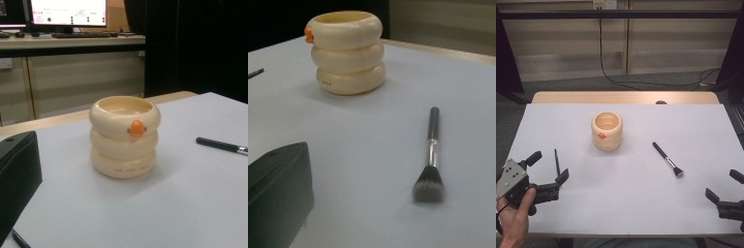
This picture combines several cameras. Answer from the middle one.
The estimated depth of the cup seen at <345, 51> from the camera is 386 millimeters.
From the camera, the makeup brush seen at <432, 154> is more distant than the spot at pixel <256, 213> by 200 millimeters.
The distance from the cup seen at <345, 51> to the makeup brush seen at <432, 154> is 193 millimeters.
